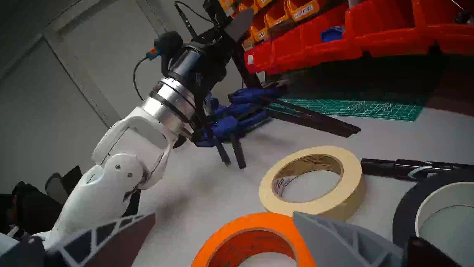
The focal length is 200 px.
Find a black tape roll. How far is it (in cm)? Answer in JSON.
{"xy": [406, 211], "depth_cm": 12.7}
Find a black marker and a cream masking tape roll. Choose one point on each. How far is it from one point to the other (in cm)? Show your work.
Black marker: pixel (408, 169), depth ~ 16.4 cm
Cream masking tape roll: pixel (338, 204), depth ~ 17.0 cm
Difference in the image plane ~ 7.8 cm
Depth difference = 17.0 - 16.4 = 0.6 cm
Distance = sqrt(difference in the image plane**2 + depth difference**2) = sqrt(7.8**2 + 0.6**2) = 7.8 cm
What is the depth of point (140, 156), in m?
0.287
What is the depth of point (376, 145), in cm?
23.3
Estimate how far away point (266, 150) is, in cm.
37.5
